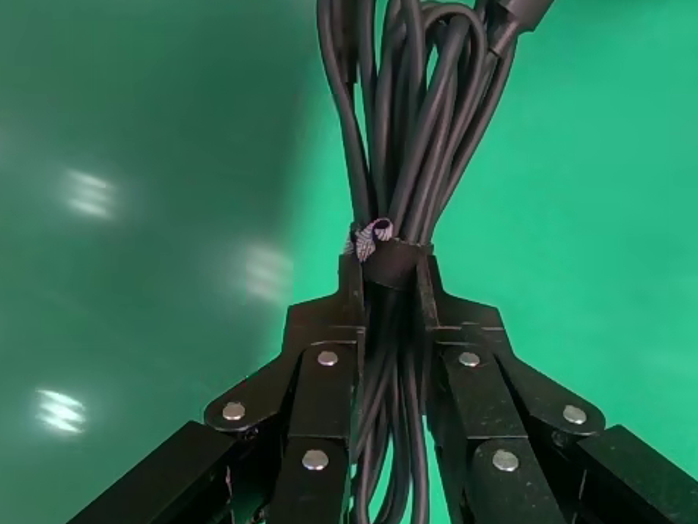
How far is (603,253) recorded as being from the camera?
35.1cm

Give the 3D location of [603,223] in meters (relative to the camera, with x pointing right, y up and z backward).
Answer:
(0.140, 0.021, -0.349)

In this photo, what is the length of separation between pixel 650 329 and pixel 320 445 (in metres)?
0.300

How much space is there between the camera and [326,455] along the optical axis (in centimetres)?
9.5

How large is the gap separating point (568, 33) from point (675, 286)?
147mm

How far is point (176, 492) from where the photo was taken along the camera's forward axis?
0.294ft

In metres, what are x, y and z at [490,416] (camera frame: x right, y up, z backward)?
(0.023, -0.025, -0.103)

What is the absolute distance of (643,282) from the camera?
0.343 metres

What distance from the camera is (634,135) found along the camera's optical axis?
336 millimetres

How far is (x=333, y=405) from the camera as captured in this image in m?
0.107

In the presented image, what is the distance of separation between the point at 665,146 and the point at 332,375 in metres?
0.285

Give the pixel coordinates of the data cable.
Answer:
[412, 96]

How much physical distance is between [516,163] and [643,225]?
2.99 inches

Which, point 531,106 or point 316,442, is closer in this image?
point 316,442

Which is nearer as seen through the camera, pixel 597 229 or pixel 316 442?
pixel 316 442

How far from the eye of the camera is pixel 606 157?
344 millimetres

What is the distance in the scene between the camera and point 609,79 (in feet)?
1.107

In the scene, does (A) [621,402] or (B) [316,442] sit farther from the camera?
(A) [621,402]
